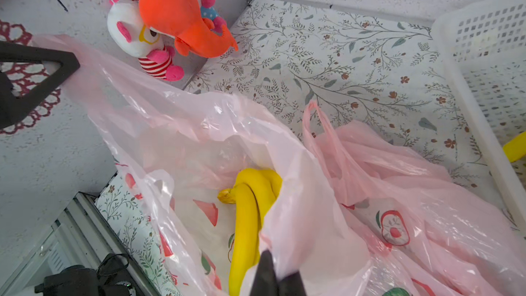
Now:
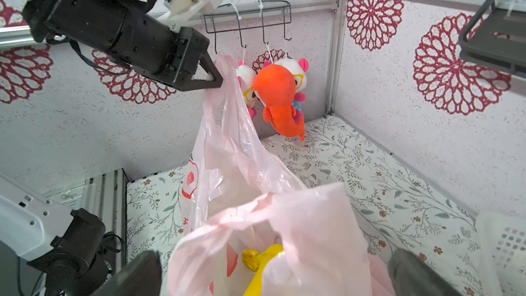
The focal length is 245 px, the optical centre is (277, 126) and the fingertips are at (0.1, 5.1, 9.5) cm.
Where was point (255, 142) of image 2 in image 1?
[175, 94]
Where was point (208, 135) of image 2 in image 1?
[114, 127]
